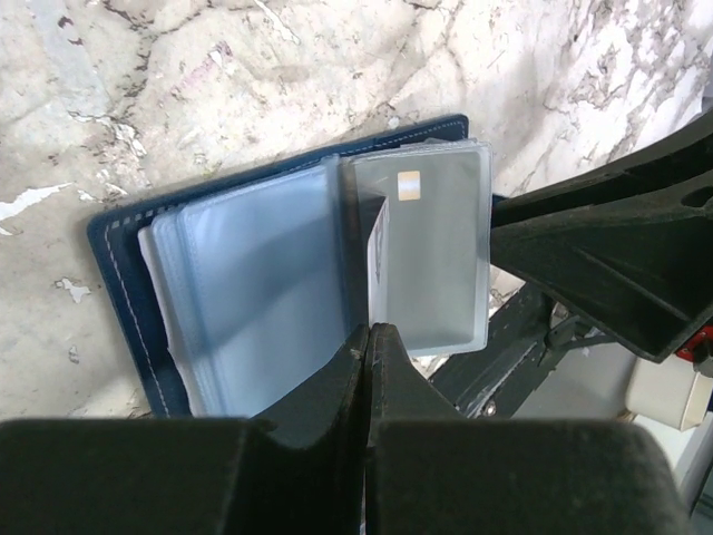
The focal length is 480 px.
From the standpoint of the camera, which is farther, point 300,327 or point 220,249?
point 300,327

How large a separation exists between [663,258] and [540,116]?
14.5 centimetres

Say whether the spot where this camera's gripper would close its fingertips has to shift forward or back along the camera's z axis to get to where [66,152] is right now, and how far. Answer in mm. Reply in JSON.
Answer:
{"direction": "back", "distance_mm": 26}

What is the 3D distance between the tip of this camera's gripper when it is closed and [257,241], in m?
0.047

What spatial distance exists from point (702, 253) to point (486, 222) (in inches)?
2.92

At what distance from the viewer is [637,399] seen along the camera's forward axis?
66.5 centimetres

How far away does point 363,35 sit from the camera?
0.171 metres

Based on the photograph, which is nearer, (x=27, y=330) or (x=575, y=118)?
(x=27, y=330)

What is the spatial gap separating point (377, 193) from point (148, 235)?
8.1 centimetres

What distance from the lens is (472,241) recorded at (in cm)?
18.9

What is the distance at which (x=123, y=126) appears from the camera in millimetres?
129

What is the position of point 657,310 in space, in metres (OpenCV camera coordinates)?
(0.111, 0.016, 0.168)

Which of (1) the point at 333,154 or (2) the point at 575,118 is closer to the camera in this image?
(1) the point at 333,154

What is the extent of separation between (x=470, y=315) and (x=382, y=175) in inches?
2.80

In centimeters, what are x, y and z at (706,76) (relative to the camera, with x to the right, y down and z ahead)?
(38.4, -21.0, 49.7)

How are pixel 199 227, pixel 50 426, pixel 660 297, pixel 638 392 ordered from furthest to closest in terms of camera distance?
pixel 638 392
pixel 660 297
pixel 199 227
pixel 50 426

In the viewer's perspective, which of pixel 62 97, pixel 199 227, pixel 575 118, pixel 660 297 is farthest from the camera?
pixel 575 118

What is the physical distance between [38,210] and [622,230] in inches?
6.78

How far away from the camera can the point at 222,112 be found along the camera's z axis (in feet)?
0.478

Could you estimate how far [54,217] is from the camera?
125 mm

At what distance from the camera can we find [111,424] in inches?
1.38

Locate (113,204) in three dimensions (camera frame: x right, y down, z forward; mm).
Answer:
(-64, -17, 134)

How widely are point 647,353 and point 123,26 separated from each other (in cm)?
19.5

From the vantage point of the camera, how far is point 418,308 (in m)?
0.203

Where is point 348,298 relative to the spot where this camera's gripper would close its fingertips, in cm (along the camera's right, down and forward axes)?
(-0.8, -0.8, 4.2)

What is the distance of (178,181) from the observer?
0.471 feet

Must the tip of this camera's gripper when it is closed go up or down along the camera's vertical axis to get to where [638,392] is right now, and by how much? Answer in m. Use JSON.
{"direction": "down", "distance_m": 0.161}
